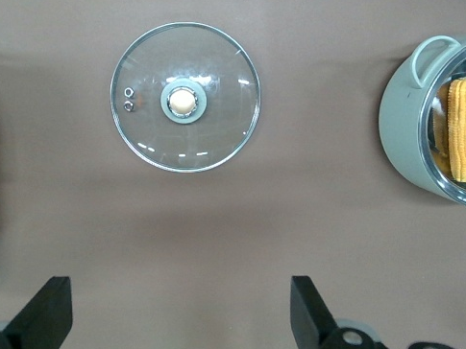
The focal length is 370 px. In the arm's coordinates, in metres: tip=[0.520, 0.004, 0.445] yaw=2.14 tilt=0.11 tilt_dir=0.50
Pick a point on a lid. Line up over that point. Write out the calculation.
Lid: pixel (184, 84)
Where the gripper would land: (201, 129)
Offset right in the picture ≈ -0.024 m
Offset up in the picture ≈ 0.072 m
Picture right, in the arm's axes = (cos(yaw), sin(yaw)) = (cos(2.14), sin(2.14)) = (-0.539, 0.842)
Picture up, in the arm's axes = (-sin(yaw), cos(yaw)) = (-0.842, -0.539)
Move = offset right * picture right + offset up * picture up = -0.024 * (-0.539, 0.842) + 0.072 * (-0.842, -0.539) = (-0.048, -0.059) m
New position = tip + move = (0.520, 0.004) + (-0.048, -0.059) = (0.472, -0.055) m
Length of the move = sqrt((-0.048)^2 + (-0.059)^2) = 0.076 m
Lined up before moving (within 0.02 m)? 0.076 >= 0.02, so no
